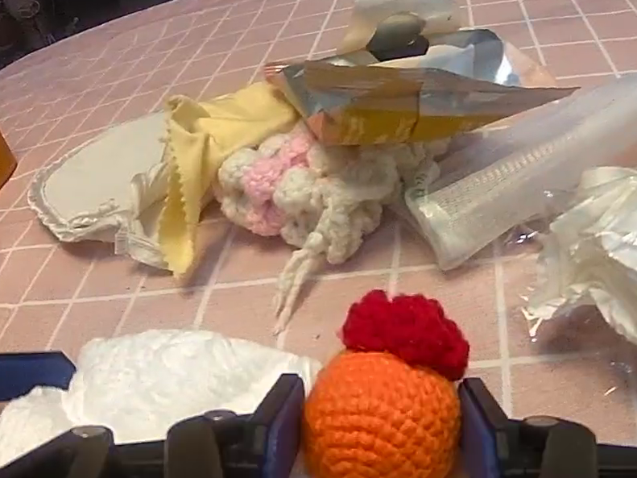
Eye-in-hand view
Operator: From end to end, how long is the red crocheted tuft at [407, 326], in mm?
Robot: 30 mm
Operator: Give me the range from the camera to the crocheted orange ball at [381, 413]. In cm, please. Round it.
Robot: 12 cm
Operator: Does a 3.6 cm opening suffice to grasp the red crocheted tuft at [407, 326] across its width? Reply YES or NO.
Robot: YES
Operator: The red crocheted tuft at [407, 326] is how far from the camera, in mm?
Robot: 135 mm
